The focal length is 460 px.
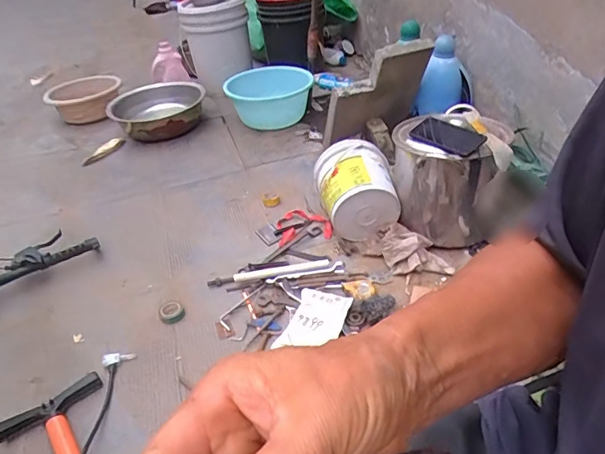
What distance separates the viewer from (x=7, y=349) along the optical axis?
0.97 metres

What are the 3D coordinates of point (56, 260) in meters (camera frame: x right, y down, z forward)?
(-0.623, 0.085, 1.167)

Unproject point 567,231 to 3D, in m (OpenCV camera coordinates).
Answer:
(0.175, 0.003, 0.304)

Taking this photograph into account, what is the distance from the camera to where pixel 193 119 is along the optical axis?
5.825ft

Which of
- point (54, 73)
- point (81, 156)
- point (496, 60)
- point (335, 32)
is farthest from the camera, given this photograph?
point (335, 32)

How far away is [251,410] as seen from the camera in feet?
0.58

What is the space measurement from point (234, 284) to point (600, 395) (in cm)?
93.3

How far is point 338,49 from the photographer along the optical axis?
218.0 centimetres

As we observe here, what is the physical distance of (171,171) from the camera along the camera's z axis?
158.7cm

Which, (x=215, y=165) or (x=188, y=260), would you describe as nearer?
(x=188, y=260)

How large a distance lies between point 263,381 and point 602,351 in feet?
0.61

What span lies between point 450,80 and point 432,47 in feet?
0.48

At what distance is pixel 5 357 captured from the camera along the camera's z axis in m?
0.95

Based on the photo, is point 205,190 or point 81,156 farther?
point 81,156

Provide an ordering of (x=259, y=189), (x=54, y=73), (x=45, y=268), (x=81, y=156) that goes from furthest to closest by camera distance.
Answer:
1. (x=54, y=73)
2. (x=81, y=156)
3. (x=259, y=189)
4. (x=45, y=268)

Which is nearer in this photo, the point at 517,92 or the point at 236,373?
the point at 236,373

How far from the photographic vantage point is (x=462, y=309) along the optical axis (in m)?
0.26

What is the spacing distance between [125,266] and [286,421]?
1118mm

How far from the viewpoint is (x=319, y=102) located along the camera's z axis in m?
1.93

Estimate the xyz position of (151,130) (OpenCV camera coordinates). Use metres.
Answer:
(-0.543, -0.346, 1.651)

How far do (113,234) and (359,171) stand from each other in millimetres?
707

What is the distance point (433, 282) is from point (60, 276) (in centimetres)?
90.8

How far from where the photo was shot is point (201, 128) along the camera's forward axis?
180.8cm
